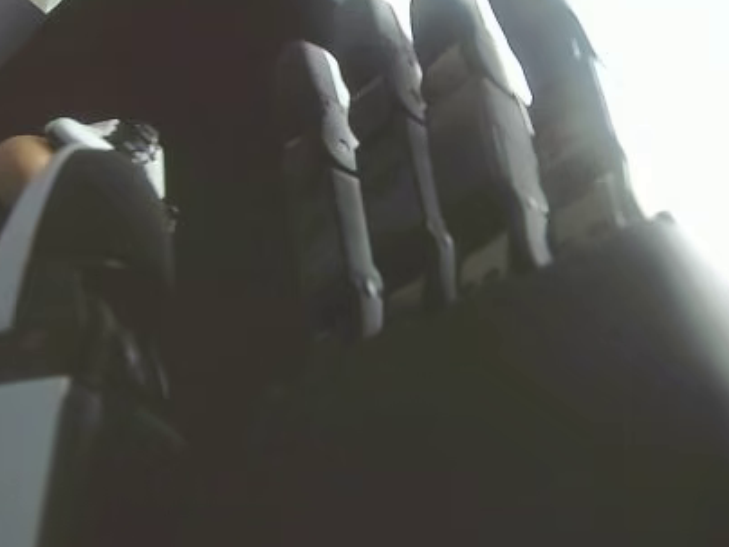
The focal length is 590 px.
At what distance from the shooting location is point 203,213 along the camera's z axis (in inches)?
33.90

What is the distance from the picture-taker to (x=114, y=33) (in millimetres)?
811

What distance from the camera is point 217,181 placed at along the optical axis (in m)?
0.85

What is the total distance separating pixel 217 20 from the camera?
31.52 inches

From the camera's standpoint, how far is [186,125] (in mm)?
839

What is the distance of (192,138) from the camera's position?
2.765 feet

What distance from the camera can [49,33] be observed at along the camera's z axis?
2.670 feet
